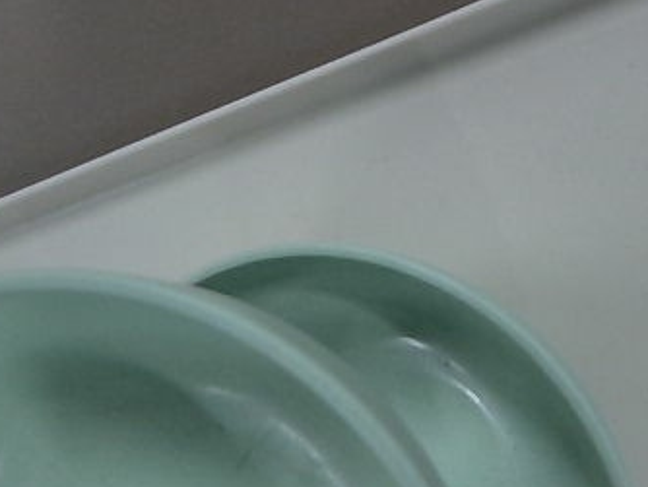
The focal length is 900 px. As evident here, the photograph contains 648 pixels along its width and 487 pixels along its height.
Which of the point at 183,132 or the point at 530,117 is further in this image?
the point at 183,132

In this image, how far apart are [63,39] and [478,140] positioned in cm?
13.6

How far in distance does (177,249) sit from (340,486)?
0.317 ft

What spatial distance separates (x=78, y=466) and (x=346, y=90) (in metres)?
0.112

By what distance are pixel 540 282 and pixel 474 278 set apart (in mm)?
17

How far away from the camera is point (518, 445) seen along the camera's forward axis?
223 mm

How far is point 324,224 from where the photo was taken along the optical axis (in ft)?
0.817

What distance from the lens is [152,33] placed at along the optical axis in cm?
26.7

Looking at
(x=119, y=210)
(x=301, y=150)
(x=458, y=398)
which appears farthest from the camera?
(x=119, y=210)

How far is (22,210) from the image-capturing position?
289mm

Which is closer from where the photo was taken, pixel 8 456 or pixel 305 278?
pixel 8 456

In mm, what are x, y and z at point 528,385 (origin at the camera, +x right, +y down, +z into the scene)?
(51, 35, 222)

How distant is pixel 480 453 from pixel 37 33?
0.602ft

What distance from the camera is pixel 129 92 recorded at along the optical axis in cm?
27.3

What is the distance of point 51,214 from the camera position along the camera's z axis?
0.288m

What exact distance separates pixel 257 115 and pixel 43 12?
85 mm

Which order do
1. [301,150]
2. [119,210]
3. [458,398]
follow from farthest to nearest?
[119,210] > [301,150] > [458,398]

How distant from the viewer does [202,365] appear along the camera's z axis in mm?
207

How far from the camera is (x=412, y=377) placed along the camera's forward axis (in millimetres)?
231

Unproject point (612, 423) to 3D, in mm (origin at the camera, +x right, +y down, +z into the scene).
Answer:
(71, 45, 221)

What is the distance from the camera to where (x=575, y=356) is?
22.3cm

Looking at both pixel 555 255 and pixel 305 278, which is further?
pixel 305 278

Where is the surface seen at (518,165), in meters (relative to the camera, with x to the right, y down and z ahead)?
(0.049, -0.020, 0.224)
